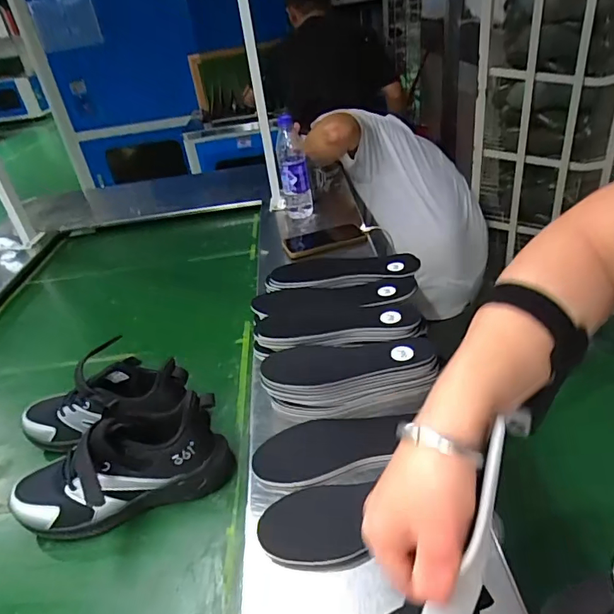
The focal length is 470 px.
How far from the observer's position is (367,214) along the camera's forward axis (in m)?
1.34

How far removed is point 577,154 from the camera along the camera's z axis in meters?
1.39

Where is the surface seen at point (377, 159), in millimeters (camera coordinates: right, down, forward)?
(186, -390, 1238)

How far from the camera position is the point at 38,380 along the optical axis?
751 millimetres

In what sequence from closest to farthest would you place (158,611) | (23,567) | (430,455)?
1. (430,455)
2. (158,611)
3. (23,567)

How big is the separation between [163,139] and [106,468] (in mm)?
1892

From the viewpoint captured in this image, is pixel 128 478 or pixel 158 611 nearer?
pixel 158 611

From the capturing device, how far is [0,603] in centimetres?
46.5

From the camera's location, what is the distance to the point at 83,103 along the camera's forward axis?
2.09 metres

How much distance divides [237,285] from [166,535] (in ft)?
1.59

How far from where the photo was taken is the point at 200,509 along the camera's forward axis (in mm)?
531

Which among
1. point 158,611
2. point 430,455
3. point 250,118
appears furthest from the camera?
point 250,118

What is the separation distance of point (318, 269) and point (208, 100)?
164.5cm

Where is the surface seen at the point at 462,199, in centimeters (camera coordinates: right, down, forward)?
(49.0, -33.9, 148.1)

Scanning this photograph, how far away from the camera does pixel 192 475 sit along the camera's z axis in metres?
0.53

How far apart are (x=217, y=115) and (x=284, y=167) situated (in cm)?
136.2

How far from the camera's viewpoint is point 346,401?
0.57m

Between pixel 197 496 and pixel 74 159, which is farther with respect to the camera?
pixel 74 159

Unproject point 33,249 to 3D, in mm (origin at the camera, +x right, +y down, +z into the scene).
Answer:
(-664, -140, 1138)

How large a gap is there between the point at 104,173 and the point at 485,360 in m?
2.33

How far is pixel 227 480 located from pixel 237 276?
459 millimetres

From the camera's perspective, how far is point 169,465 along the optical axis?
51.1cm

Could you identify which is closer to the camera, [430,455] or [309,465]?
[430,455]
